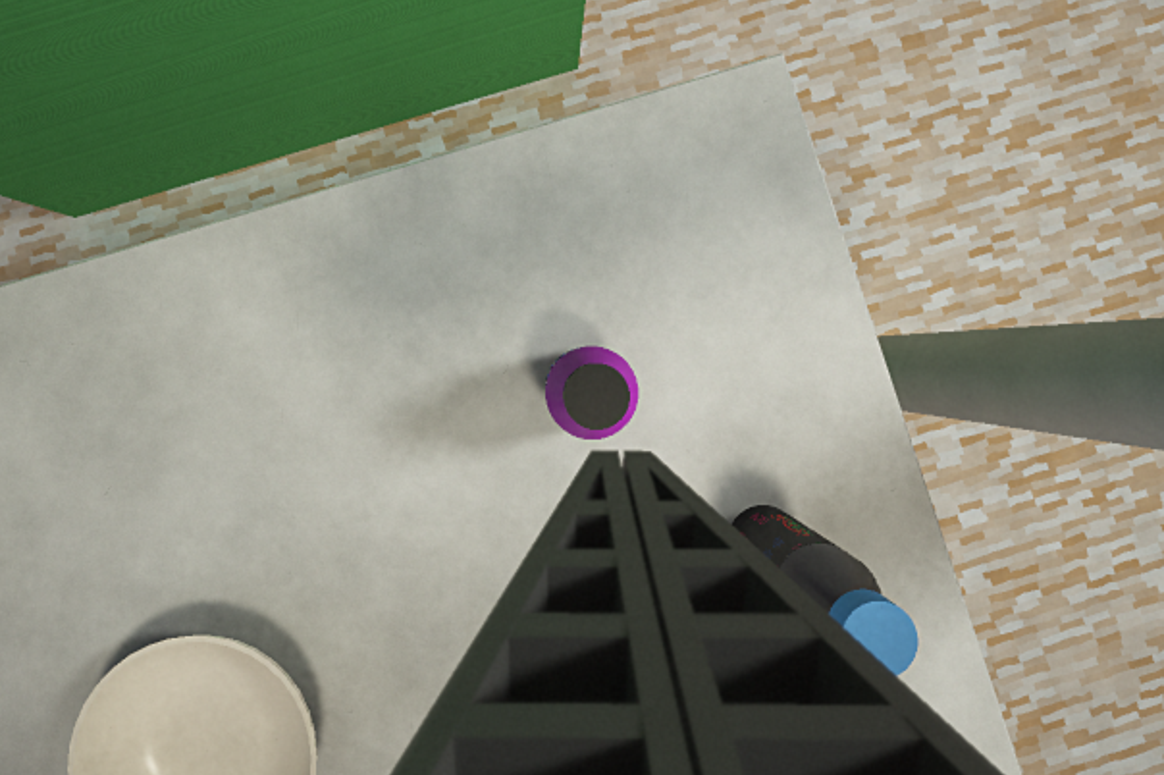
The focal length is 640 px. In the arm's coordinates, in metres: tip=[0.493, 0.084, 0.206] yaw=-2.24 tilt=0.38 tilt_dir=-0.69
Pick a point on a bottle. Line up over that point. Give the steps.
Bottle: at (592, 392)
Where the gripper would land: (570, 401)
Offset right in the picture ≈ 0.010 m
Offset up in the picture ≈ 0.004 m
Picture right, in the arm's axes = (cos(yaw), sin(yaw)) = (cos(-2.24), sin(-2.24)) = (-0.620, -0.784)
Picture up, in the arm's axes = (-sin(yaw), cos(yaw)) = (0.784, -0.620)
Move = offset right × picture right + offset up × picture up = 0.010 × (-0.620, -0.784) + 0.004 × (0.784, -0.620) = (-0.003, -0.010) m
Goal = tip + move = (0.493, 0.084) + (-0.003, -0.010) = (0.490, 0.074) m
Distance to move = √((-0.003)² + (-0.010)²) = 0.010 m
Lined up to begin with (within 0.02 m)? 0.010 < 0.02, so yes
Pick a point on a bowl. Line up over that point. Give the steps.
Bowl: at (195, 720)
Where the gripper would land: (570, 401)
Offset right in the picture ≈ -0.216 m
Offset up in the picture ≈ -0.191 m
Picture right, in the arm's axes = (cos(yaw), sin(yaw)) = (cos(-2.24), sin(-2.24)) = (-0.620, -0.784)
Picture up, in the arm's axes = (-sin(yaw), cos(yaw)) = (0.784, -0.620)
Move = offset right × picture right + offset up × picture up = -0.216 × (-0.620, -0.784) + (-0.191) × (0.784, -0.620) = (-0.016, 0.288) m
Goal = tip + move = (0.493, 0.084) + (-0.016, 0.288) = (0.477, 0.372) m
Distance to move = √((-0.016)² + 0.288²) = 0.288 m
Lined up to begin with (within 0.02 m)? 0.288 ≥ 0.02, so no
